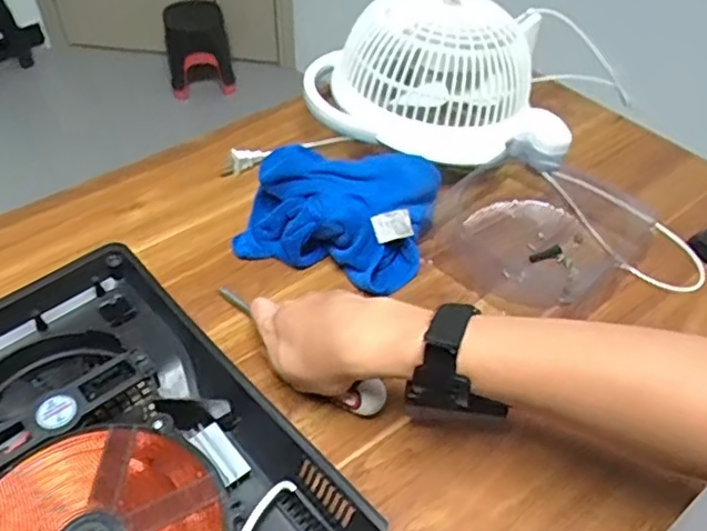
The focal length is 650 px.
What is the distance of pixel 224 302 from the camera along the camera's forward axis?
0.579m

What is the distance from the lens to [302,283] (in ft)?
1.920

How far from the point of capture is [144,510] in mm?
391

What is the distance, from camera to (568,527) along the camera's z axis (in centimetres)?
44.1

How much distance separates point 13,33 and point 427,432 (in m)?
2.666

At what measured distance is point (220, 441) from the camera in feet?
1.467

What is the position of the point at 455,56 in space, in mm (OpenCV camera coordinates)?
(104, -213, 664)

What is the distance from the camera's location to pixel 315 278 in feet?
1.974

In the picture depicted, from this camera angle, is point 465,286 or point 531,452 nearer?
point 531,452

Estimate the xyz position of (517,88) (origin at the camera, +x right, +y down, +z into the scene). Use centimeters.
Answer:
(18.5, -20.0, 73.7)

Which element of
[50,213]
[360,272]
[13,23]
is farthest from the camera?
[13,23]

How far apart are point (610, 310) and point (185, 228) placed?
0.414 meters

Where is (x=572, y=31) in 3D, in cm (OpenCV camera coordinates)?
(27.4, -29.3, 82.0)

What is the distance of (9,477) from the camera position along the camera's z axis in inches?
15.80

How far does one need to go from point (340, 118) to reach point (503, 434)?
0.383 meters

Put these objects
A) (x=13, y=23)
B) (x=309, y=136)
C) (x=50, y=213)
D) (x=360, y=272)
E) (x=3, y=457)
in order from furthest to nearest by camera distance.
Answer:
(x=13, y=23) > (x=309, y=136) > (x=50, y=213) > (x=360, y=272) > (x=3, y=457)

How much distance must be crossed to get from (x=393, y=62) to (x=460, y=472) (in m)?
0.417

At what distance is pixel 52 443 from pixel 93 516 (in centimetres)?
6.2

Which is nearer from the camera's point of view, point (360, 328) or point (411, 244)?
point (360, 328)

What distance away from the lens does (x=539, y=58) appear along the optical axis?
0.943 m

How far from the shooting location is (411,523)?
44.2cm

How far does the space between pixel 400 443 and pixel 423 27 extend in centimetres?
42.3

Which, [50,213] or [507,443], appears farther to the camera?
[50,213]
